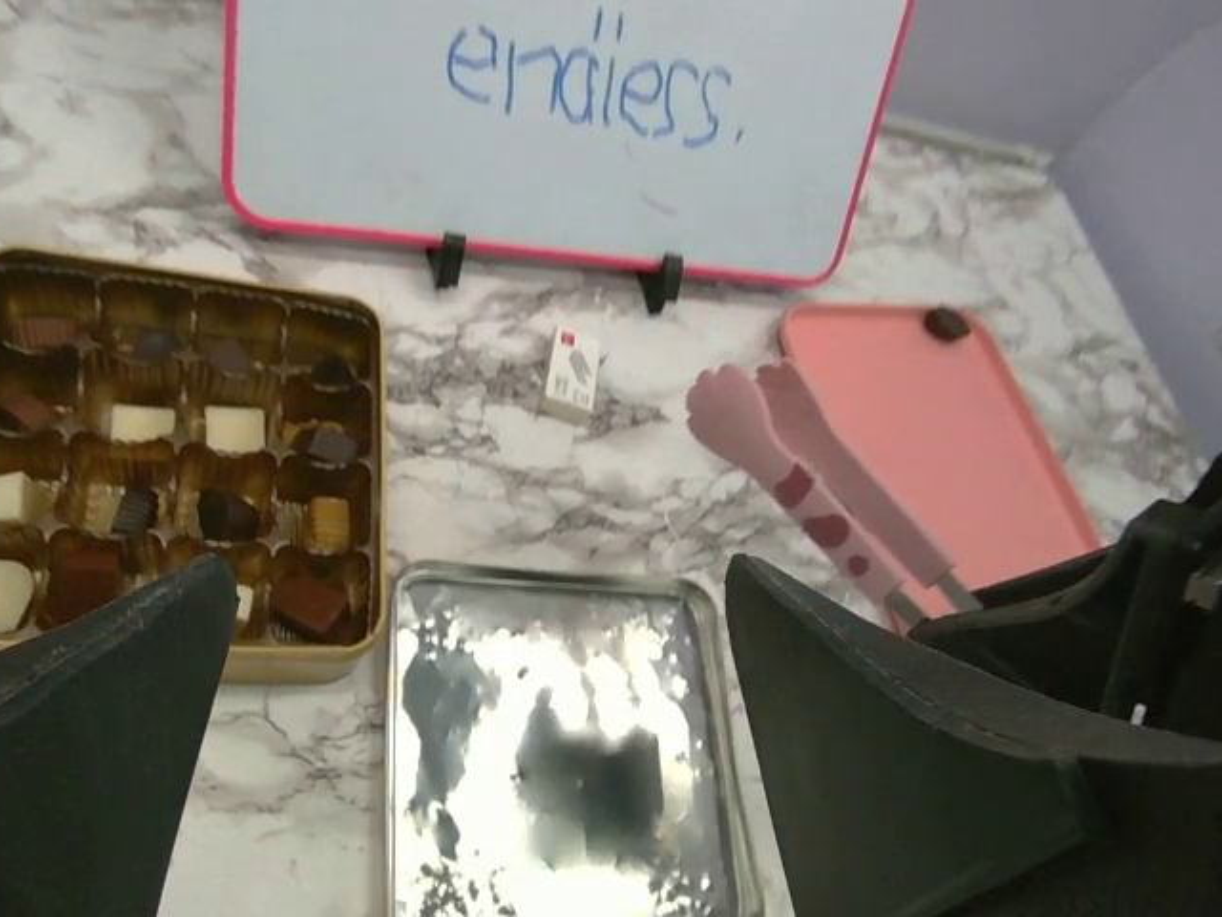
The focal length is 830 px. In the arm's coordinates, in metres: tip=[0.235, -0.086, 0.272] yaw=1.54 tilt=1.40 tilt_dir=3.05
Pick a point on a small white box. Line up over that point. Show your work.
Small white box: pixel (573, 352)
Where the gripper would land: (297, 786)
Error right in the picture ≈ 0.132 m
Error up in the picture ≈ 0.252 m
Picture right, in the arm's axes = (cos(yaw), sin(yaw)) = (cos(1.54), sin(1.54)) = (0.031, 1.000)
Picture up, in the arm's axes = (-sin(yaw), cos(yaw)) = (-1.000, 0.031)
Move = error right × picture right + error up × picture up = 0.132 × (0.031, 1.000) + 0.252 × (-1.000, 0.031) = (-0.248, 0.140) m
Target = tip + move = (0.235, -0.086) + (-0.248, 0.140) = (-0.013, 0.054) m
Length of the move = √((-0.248)² + 0.140²) = 0.285 m
Lined up before the move (within 0.02 m)? 0.285 ≥ 0.02, so no
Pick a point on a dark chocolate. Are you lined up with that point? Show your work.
Dark chocolate: pixel (136, 511)
Where the gripper would land: (297, 786)
Error right in the picture ≈ -0.085 m
Error up in the picture ≈ 0.102 m
Picture right, in the arm's axes = (cos(yaw), sin(yaw)) = (cos(1.54), sin(1.54)) = (0.031, 1.000)
Picture up, in the arm's axes = (-sin(yaw), cos(yaw)) = (-1.000, 0.031)
Move = error right × picture right + error up × picture up = -0.085 × (0.031, 1.000) + 0.102 × (-1.000, 0.031) = (-0.105, -0.082) m
Target = tip + move = (0.235, -0.086) + (-0.105, -0.082) = (0.130, -0.168) m
Length of the move = √((-0.105)² + (-0.082)²) = 0.133 m
Lined up (within 0.02 m)? 0.133 ≥ 0.02, so no
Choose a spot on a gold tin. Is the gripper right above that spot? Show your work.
Gold tin: pixel (46, 297)
Where the gripper would land: (297, 786)
Error right in the picture ≈ -0.144 m
Error up in the picture ≈ 0.202 m
Picture right, in the arm's axes = (cos(yaw), sin(yaw)) = (cos(1.54), sin(1.54)) = (0.031, 1.000)
Picture up, in the arm's axes = (-sin(yaw), cos(yaw)) = (-1.000, 0.031)
Move = error right × picture right + error up × picture up = -0.144 × (0.031, 1.000) + 0.202 × (-1.000, 0.031) = (-0.206, -0.138) m
Target = tip + move = (0.235, -0.086) + (-0.206, -0.138) = (0.029, -0.224) m
Length of the move = √((-0.206)² + (-0.138)²) = 0.248 m
Lined up (within 0.02 m)? 0.248 ≥ 0.02, so no
